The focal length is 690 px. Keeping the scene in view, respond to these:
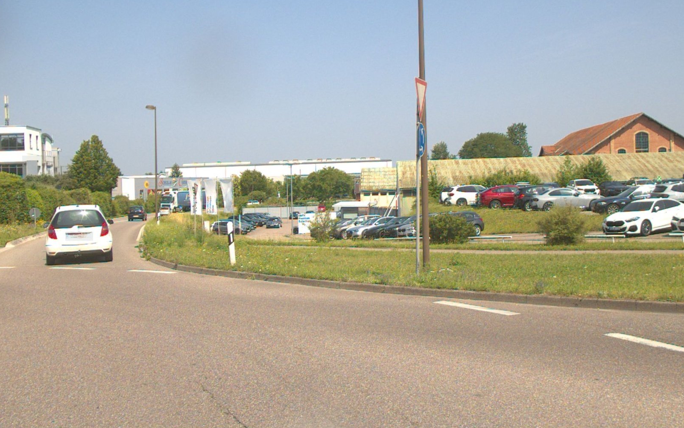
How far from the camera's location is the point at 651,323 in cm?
851

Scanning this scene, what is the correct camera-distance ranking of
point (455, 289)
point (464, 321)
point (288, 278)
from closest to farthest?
1. point (464, 321)
2. point (455, 289)
3. point (288, 278)

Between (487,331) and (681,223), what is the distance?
22337mm

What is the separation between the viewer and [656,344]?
722 centimetres

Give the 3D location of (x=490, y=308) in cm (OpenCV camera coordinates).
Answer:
(210, 126, 983)

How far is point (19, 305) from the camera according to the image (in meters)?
11.1

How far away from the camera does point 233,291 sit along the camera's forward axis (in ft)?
40.5

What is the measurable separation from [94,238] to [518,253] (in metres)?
12.1

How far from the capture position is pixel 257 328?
8.63 meters

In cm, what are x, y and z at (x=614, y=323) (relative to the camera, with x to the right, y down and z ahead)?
(332, 127, 848)

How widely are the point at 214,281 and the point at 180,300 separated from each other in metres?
2.52

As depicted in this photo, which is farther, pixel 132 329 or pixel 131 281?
pixel 131 281

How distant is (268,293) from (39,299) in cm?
393

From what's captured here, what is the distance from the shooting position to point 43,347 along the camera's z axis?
7639 mm

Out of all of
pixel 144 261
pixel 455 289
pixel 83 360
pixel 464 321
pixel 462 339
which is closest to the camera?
pixel 83 360

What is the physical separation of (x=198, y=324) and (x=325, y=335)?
74.6 inches

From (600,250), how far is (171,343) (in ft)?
48.6

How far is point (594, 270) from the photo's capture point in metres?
14.1

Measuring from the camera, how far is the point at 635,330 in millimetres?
8062

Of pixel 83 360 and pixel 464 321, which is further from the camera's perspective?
pixel 464 321

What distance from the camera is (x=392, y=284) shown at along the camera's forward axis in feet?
38.8

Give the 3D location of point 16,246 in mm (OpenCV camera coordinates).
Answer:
(-13291, 1243, 28011)

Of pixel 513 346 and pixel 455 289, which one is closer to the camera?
pixel 513 346
